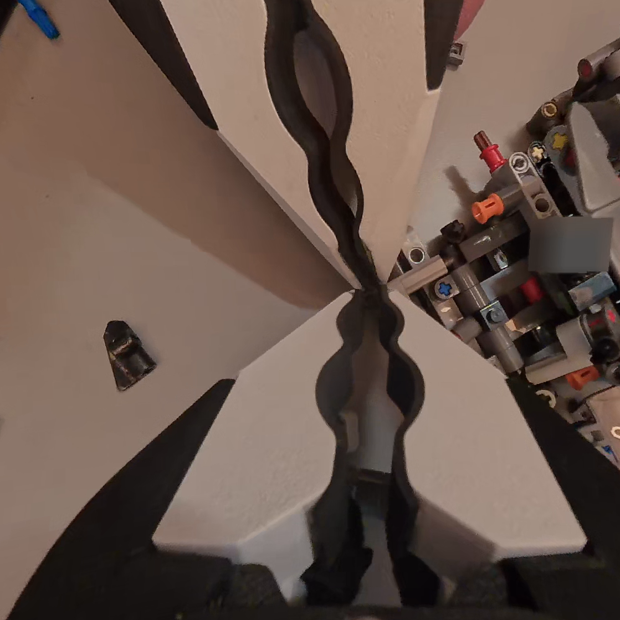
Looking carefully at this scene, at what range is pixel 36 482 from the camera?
0.522ft

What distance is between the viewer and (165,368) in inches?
6.47

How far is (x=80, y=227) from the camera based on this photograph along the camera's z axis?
0.172 m

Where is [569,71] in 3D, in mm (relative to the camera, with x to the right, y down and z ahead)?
(109, -99, 179)

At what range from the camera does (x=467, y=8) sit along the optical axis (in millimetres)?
128

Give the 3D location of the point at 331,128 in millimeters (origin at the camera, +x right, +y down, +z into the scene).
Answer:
(10, -68, 173)

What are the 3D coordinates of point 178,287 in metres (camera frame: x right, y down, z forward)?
(-0.045, -0.007, 0.169)

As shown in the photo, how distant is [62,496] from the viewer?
15.8cm

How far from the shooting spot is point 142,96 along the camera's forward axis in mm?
179

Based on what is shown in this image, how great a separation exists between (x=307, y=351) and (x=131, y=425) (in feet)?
0.293

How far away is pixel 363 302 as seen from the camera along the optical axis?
0.423 ft

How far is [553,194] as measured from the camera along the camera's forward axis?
0.445 feet

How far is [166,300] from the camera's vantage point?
16.8cm
